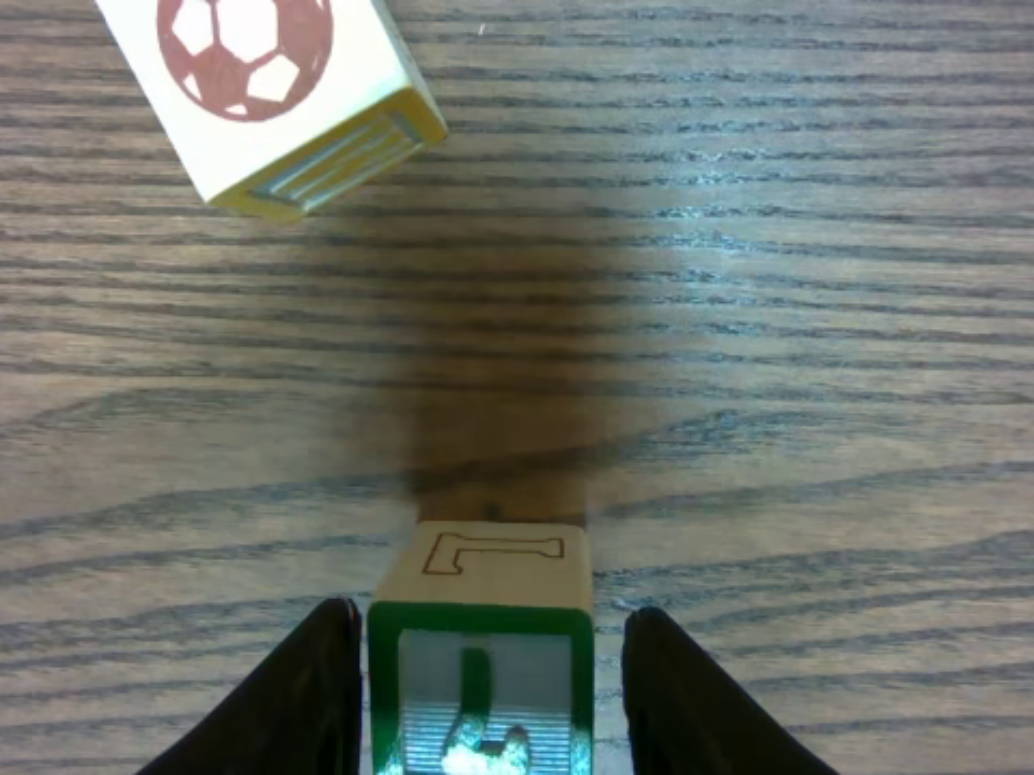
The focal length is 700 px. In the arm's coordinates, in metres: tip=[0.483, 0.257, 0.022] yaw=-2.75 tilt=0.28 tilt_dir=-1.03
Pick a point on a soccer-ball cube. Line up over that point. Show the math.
Soccer-ball cube: pixel (268, 87)
Going straight down, the gripper lands at: (507, 641)
Gap right in the image ≈ -0.028 m
Gap up in the image ≈ 0.071 m
Image right, in the arm's axes = (cos(yaw), sin(yaw)) = (cos(-2.75), sin(-2.75)) = (-0.924, -0.382)
Image up, in the arm's axes = (-sin(yaw), cos(yaw)) = (0.382, -0.924)
Move = gap right × image right + gap up × image up = -0.028 × (-0.924, -0.382) + 0.071 × (0.382, -0.924) = (0.053, -0.055) m
New position = tip + move = (0.483, 0.257) + (0.053, -0.055) = (0.536, 0.202) m
Distance to move = √(0.053² + (-0.055)²) = 0.076 m
Lined up before moving (within 0.02 m)? 0.076 ≥ 0.02, so no
